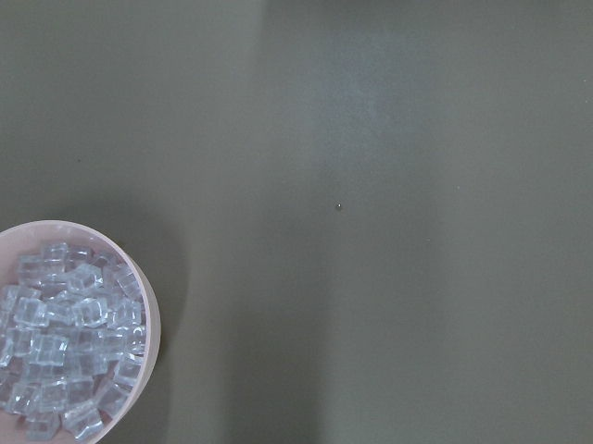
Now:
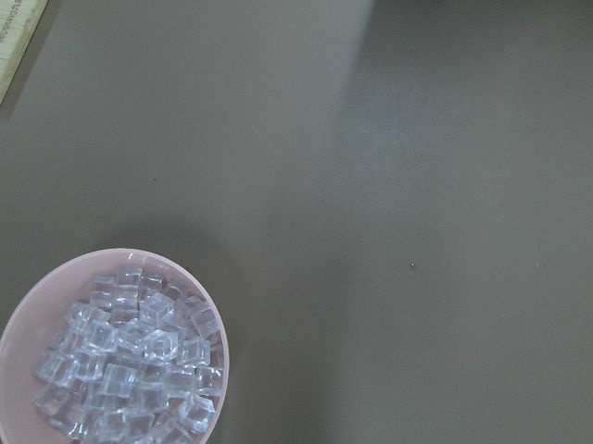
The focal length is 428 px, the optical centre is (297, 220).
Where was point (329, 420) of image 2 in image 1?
[272, 367]
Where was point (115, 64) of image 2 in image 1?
[31, 55]
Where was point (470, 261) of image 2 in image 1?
[393, 195]
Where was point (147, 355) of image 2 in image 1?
[78, 324]
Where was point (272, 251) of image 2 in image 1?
[202, 213]
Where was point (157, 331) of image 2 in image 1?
[87, 299]
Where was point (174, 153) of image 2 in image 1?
[97, 132]
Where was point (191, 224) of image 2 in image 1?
[120, 198]
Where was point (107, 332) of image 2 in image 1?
[34, 306]
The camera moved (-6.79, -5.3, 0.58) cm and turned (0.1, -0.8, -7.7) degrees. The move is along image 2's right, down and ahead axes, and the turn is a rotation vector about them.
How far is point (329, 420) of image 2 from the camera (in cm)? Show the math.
In image 1: (272, 367)
Lens distortion: small
With the camera's turn undone = (272, 367) rotated by (-0.1, 0.8, 7.7) degrees = (258, 363)
Parallax in x = 258 - 329 = -71 px
Pixels from centre = 258 - 297 = -39 px
Depth = (focal length · move right - pixels from centre · move ahead) / parallax = (428 · (-6.79) - (-39) · 0.58) / (-71) = (-2906.12 - (-22.62)) / (-71) = -2883.5 / (-71) = 40.6 cm
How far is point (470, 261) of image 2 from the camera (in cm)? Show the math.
In image 1: (393, 195)
Lens distortion: small
With the camera's turn undone = (393, 195) rotated by (-0.1, 0.8, 7.7) degrees = (402, 209)
Parallax in x = 402 - 470 = -68 px
Pixels from centre = 402 - 297 = 105 px
Depth = (focal length · move right - pixels from centre · move ahead) / parallax = (428 · (-6.79) - 105 · 0.58) / (-68) = (-2906.12 - 60.9) / (-68) = -2967.02 / (-68) = 43.6 cm
